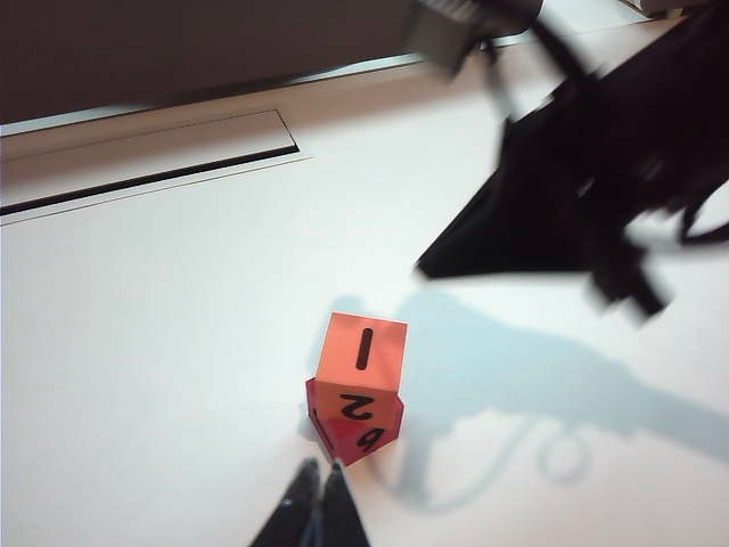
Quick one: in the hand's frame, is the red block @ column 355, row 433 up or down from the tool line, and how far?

Down: 0.179 metres.

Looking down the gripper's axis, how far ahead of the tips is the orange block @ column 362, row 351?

0.193 metres.

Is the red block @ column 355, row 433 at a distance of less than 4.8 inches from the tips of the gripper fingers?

no

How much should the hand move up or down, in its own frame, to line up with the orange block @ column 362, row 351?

Down: 0.118 metres.

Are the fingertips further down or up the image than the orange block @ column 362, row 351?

Down.

